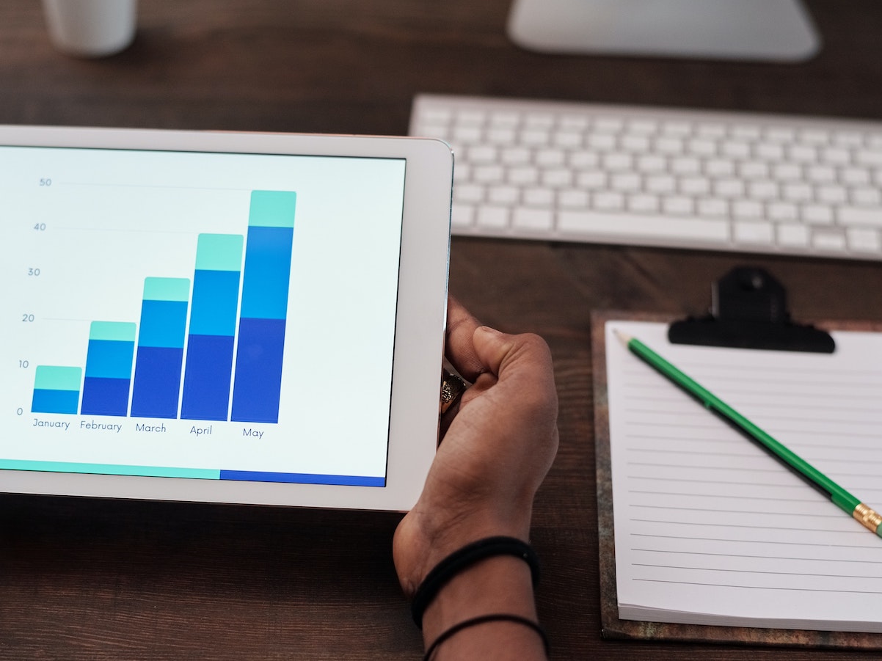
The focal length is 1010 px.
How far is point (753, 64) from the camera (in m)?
0.62
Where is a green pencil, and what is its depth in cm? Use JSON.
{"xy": [762, 441], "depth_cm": 46.9}
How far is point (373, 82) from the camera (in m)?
0.62
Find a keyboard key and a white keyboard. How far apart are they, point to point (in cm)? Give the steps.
Keyboard key: at (641, 226), depth: about 54.1 cm
White keyboard: at (678, 177), depth: about 55.7 cm
Difference in the image plane: about 3.7 cm
Depth difference = 55.7 - 54.1 = 1.6 cm
Straight-line distance = sqrt(difference in the image plane^2 + depth difference^2) = sqrt(3.7^2 + 1.6^2) = 4.0 cm
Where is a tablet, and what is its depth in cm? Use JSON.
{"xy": [169, 318], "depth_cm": 43.1}
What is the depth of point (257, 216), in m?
0.44
